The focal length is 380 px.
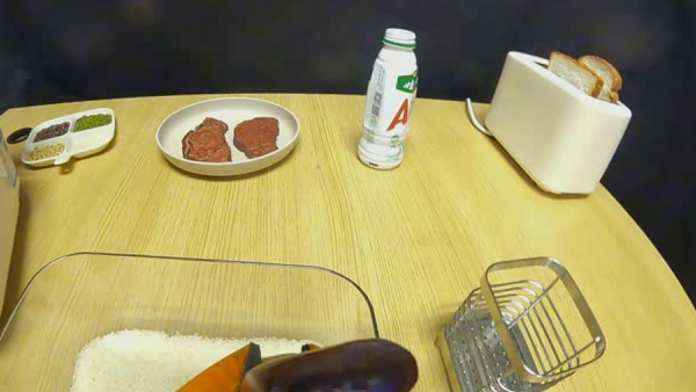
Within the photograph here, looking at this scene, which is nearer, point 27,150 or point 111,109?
point 27,150

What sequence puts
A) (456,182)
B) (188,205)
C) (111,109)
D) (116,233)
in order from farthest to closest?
1. (111,109)
2. (456,182)
3. (188,205)
4. (116,233)

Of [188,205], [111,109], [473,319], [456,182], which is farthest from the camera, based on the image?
[111,109]

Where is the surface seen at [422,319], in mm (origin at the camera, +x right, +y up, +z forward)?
(70, -123, 310)

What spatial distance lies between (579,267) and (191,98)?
2.322 feet

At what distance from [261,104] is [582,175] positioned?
50.8cm

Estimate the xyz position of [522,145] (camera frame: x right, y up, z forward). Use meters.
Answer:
(0.269, 0.083, 0.519)

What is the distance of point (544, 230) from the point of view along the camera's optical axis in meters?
0.425

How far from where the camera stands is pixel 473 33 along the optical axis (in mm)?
692

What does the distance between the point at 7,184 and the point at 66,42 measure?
1.606 ft

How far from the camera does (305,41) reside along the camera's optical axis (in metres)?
0.668

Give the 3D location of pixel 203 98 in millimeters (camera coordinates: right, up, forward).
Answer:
(-269, 213, 646)

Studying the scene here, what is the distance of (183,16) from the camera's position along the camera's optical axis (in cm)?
58.5

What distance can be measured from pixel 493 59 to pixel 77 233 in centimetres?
85.3

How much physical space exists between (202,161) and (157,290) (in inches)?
8.60

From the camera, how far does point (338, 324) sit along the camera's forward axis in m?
0.299

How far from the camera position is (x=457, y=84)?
78.0 cm

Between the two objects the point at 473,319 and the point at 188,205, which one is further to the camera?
the point at 188,205

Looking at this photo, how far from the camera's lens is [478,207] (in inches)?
17.82

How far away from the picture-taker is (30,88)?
0.595 meters

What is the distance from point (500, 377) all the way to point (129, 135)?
2.005 feet

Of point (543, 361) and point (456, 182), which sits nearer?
point (543, 361)

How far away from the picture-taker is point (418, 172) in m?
0.506
